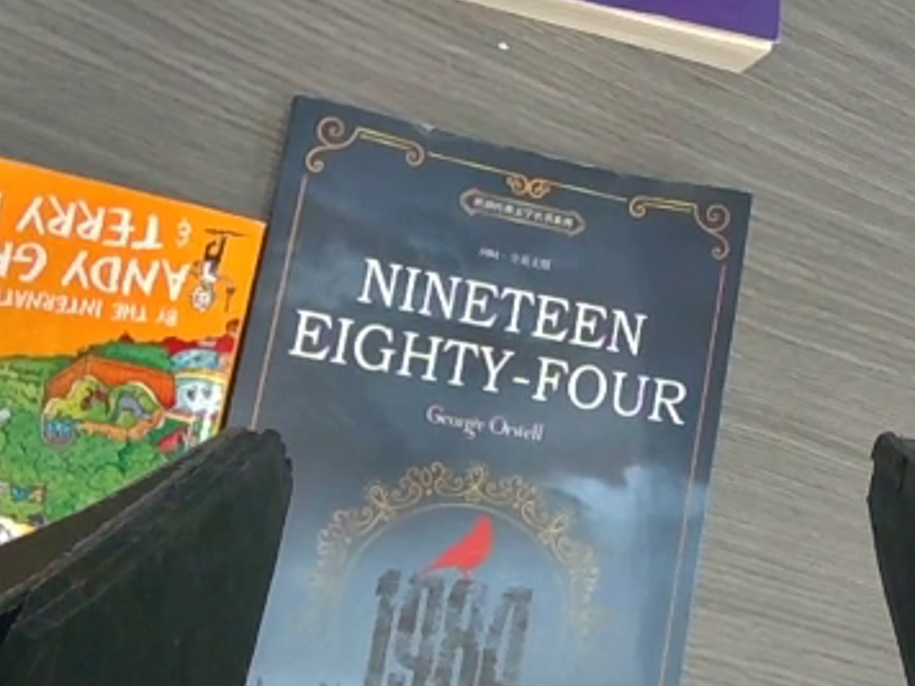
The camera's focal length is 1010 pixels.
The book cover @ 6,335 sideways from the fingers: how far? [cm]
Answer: left: 15
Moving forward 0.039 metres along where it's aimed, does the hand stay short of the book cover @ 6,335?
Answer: Yes
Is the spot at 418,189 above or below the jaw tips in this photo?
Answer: Above
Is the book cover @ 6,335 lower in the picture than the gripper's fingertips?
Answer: No
